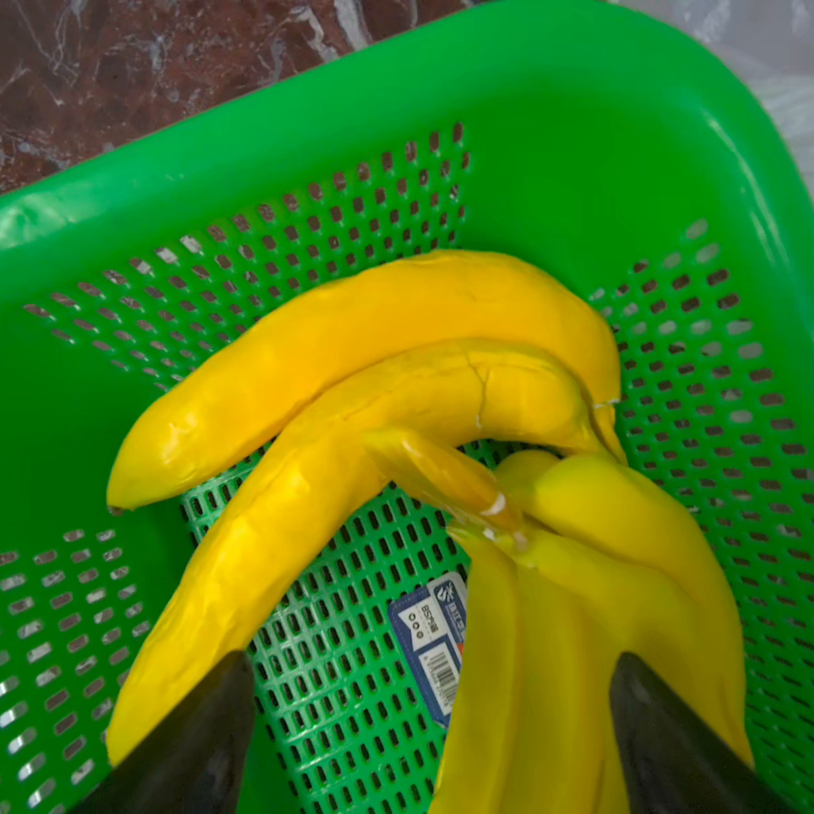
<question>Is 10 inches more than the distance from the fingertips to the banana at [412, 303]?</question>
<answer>Yes.</answer>
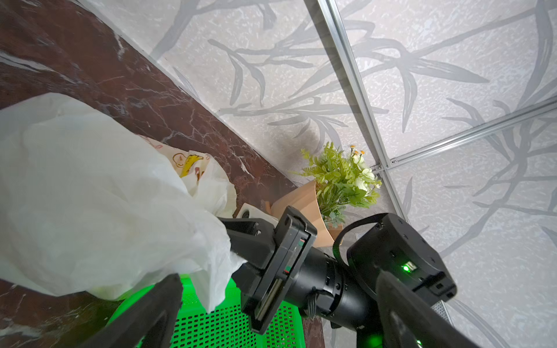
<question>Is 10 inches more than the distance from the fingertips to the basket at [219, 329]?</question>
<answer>No.</answer>
